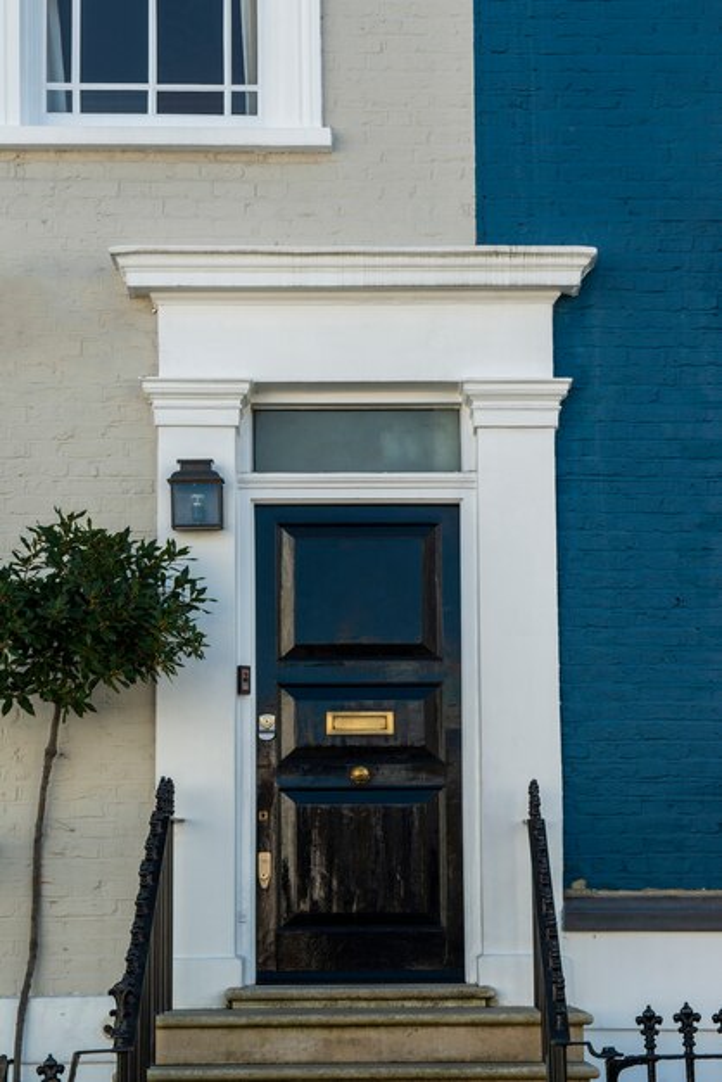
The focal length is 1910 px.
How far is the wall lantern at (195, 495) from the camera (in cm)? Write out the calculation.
Opposite edges: (195, 459), (195, 531)
Actual size: about 28.5 cm
Size in the image = 531 - 459 = 72 px
Distance = focal length * actual size / size in the image = 1910 * 28.5 / 72 = 756.0 cm
